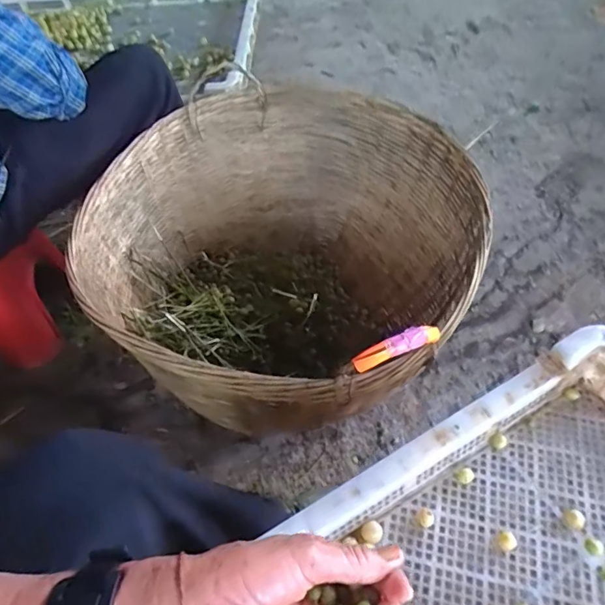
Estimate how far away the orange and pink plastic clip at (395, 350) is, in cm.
52.8
